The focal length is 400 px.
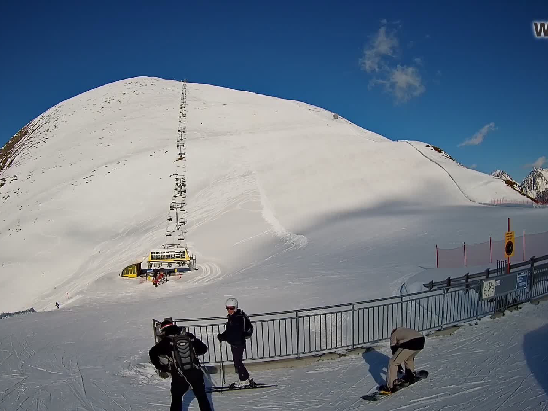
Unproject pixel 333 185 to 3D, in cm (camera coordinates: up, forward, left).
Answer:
(225, 4364, -656)

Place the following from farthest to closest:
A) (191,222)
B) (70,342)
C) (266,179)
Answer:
(266,179), (191,222), (70,342)

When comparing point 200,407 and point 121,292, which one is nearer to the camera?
point 200,407

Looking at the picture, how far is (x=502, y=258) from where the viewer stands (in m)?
18.1

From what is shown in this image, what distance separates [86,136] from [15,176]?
10.3m

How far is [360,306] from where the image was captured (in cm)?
1433

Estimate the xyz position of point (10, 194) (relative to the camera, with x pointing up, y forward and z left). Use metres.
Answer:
(1.21, 43.49, 29.10)

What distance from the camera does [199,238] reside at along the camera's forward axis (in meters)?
33.0

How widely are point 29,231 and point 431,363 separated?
3840 cm

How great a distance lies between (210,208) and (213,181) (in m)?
5.57

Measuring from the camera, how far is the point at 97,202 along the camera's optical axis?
130 ft

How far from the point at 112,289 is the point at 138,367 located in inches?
638

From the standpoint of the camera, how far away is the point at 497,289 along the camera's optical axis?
9.76 m

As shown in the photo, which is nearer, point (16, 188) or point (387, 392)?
point (387, 392)

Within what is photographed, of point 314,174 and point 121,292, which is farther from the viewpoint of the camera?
point 314,174

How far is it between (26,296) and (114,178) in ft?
54.7

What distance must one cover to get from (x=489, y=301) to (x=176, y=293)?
15.6 m

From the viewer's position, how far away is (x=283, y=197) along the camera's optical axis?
40.4 metres

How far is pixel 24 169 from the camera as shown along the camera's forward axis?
158 feet

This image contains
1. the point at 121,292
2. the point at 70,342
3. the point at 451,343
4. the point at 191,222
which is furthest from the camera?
the point at 191,222

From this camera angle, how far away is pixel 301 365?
8492mm

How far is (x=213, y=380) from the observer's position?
316 inches

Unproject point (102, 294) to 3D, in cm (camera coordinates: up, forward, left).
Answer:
(-507, 2258, 978)
